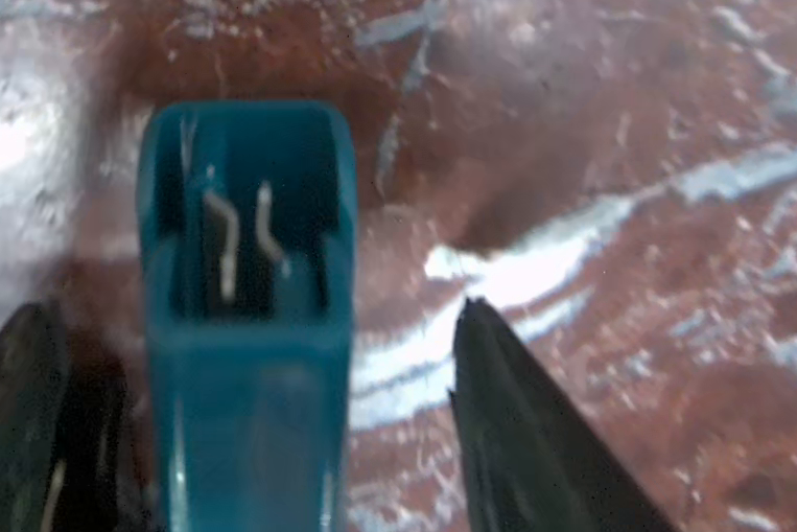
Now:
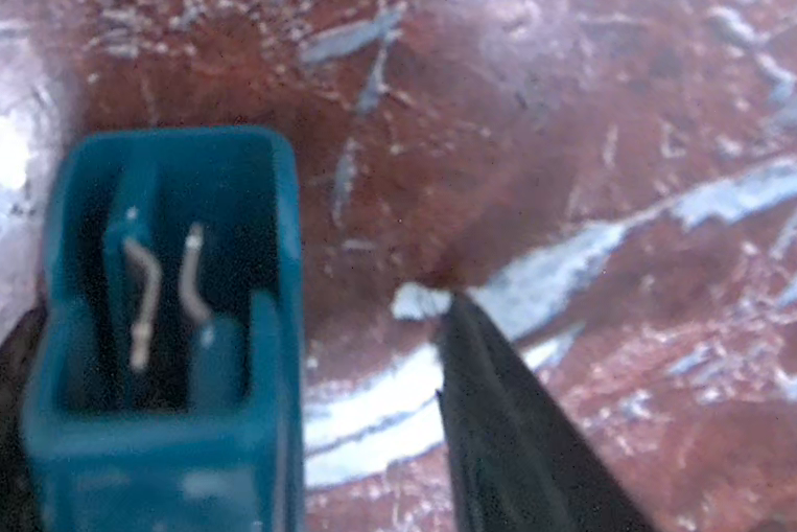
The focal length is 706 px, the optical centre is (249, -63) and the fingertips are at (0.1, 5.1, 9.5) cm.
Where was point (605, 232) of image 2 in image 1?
[616, 205]
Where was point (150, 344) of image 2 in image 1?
[236, 274]
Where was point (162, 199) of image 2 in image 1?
[232, 161]
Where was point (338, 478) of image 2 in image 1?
[370, 422]
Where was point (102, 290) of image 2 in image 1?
[185, 234]
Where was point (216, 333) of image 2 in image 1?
[292, 265]
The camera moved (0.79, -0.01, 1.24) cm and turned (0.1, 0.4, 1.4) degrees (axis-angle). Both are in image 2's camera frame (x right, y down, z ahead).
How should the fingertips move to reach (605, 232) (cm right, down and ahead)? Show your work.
Match in image 1: (616, 205)
Lens distortion: small
Without the rotation = (616, 205) rotated by (-0.1, -0.4, -1.4) degrees = (616, 196)
Parallax in y = 196 − 232 = -36 px
Pixels from centre = 196 − (-63) = 259 px
Depth = (focal length × move down − pixels from centre × move ahead) / parallax = (706 × (-0.01) − 259 × 1.24) / (-36) = (-7.06 − 321.16) / (-36) = -328.22 / (-36) = 9.1 cm
Right of the camera ≈ 4.6 cm
Down from the camera ≈ 3.6 cm
From the fingertips = (right, down, depth) − fingertips = (4.6, 3.6, 9.1) − (0.1, 5.1, 9.5) = (4.5, -1.5, -0.4) cm
Between the fingers? maybe
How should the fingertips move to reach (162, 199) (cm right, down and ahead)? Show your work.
Match in image 1: (232, 161)
Lens distortion: small
Without the rotation = (232, 161) rotated by (-0.1, -0.4, -1.4) degrees = (233, 163)
Parallax in x = 233 − 162 = 71 px
Pixels from centre = 233 − 249 = -16 px
Depth = (focal length × move right − pixels from centre × move ahead) / parallax = (706 × 0.79 − (-16) × 1.24) / 71 = (557.74 − (-19.84)) / 71 = 577.58 / 71 = 8.1 cm
Right of the camera ≈ -1.0 cm
Down from the camera ≈ 2.8 cm
From the fingertips = (right, down, depth) − fingertips = (-1.0, 2.8, 8.1) − (0.1, 5.1, 9.5) = (-1.1, -2.3, -1.4) cm
Between the fingers? no
